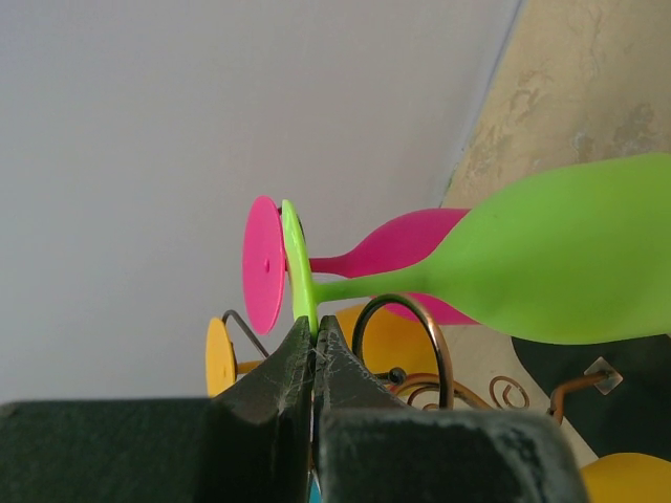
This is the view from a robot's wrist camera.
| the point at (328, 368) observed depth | 0.093 metres |
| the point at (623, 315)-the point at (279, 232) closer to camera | the point at (623, 315) |
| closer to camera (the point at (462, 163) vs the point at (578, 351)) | the point at (578, 351) |
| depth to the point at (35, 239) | 0.414 metres |
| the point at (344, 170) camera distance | 0.515 metres |
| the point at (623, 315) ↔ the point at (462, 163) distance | 0.421 metres |
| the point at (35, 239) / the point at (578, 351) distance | 0.553 metres |
